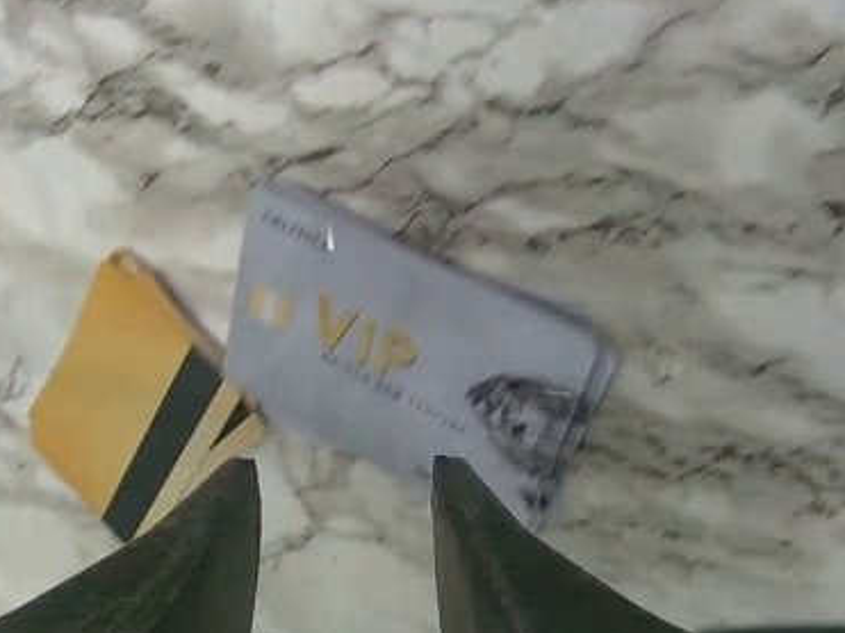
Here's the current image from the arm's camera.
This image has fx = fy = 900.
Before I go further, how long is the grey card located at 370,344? 8.8 centimetres.
